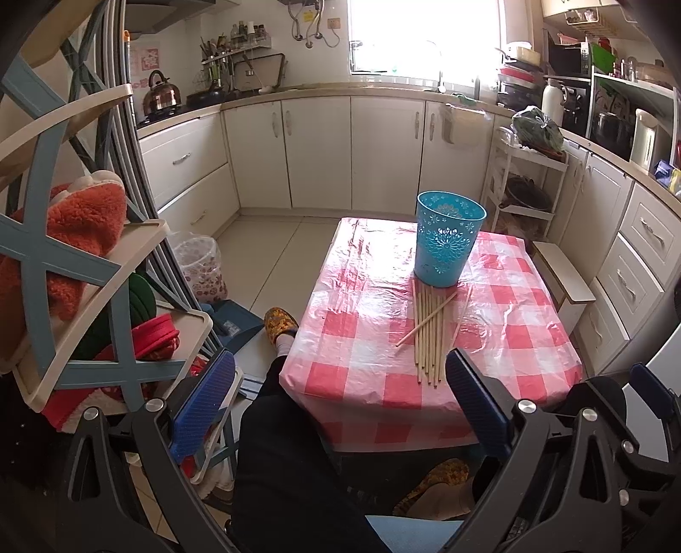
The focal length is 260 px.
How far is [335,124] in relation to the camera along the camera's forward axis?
1.186 m

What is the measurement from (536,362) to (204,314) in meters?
0.553

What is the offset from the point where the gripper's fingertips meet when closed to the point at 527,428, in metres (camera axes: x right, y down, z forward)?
(0.056, 0.010, -0.078)

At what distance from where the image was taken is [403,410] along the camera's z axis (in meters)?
0.326

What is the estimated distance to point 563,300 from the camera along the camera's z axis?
0.713 meters

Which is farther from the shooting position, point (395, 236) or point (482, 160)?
point (482, 160)

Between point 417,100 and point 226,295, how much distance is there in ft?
4.235

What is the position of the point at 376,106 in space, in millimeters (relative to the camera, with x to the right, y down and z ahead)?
(183, -834, 1090)

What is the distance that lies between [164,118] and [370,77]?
4.302 ft

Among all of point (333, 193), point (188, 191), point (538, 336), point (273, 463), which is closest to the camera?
point (273, 463)

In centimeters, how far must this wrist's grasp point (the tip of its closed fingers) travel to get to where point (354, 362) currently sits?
26.7

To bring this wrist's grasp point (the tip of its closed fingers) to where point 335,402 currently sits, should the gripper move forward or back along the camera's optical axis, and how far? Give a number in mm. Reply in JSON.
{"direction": "forward", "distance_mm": 207}

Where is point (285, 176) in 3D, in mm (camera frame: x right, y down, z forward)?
(-310, -581, 1427)

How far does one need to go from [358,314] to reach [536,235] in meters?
1.241

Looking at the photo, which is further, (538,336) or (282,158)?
(282,158)

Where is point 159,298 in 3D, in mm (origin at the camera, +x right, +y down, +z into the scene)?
(-309, 39, 376)

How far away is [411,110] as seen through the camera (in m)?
1.067

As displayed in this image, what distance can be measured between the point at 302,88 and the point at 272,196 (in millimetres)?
800

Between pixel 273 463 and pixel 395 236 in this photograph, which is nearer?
pixel 273 463

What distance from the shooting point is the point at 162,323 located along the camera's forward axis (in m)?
0.256

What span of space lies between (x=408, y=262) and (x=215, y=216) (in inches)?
48.31

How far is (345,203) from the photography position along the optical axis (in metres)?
1.486

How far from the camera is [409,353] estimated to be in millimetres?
391

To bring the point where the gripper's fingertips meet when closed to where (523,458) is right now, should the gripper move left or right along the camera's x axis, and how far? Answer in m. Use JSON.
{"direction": "right", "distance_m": 0.048}

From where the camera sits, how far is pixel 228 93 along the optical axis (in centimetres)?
137.1

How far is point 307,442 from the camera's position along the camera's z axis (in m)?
0.356

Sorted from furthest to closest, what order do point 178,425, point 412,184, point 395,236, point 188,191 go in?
point 412,184 > point 188,191 > point 395,236 > point 178,425
